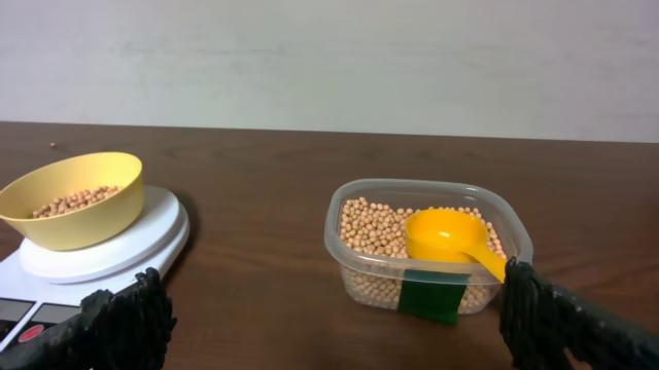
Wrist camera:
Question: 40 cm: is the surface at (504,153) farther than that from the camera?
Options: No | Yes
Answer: Yes

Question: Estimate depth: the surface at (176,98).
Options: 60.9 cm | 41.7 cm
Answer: 60.9 cm

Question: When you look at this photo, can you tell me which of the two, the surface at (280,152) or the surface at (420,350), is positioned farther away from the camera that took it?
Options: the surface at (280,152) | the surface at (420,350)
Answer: the surface at (280,152)

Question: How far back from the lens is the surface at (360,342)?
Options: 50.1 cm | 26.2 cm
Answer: 26.2 cm

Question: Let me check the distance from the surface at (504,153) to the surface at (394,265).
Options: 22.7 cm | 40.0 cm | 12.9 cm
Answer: 40.0 cm

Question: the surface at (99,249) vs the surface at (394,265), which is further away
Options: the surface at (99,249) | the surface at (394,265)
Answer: the surface at (99,249)

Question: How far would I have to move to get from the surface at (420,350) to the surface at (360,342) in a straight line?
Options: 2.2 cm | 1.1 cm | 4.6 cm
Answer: 4.6 cm

